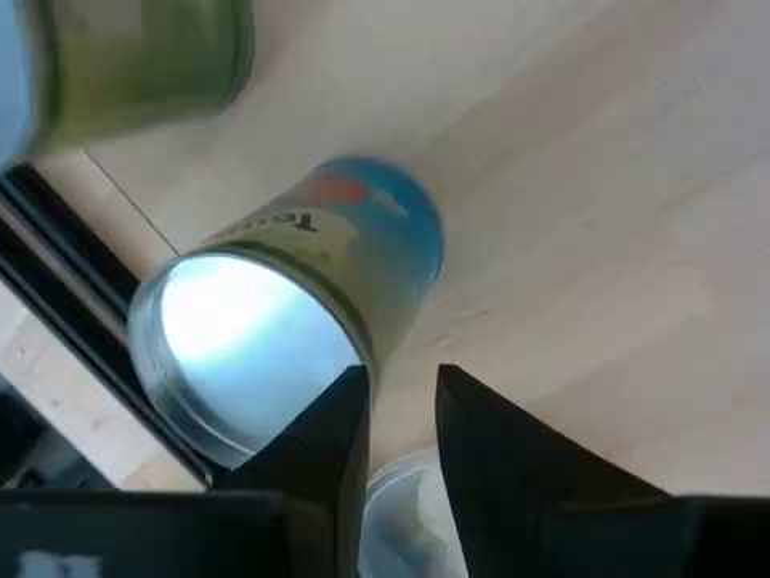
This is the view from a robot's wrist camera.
What distance is the blue-labelled can seen at (299, 289) from the robot's fingertips? Reply in plain English.

Right now, the blue-labelled can seen at (299, 289) is 3.2 centimeters from the gripper tips.

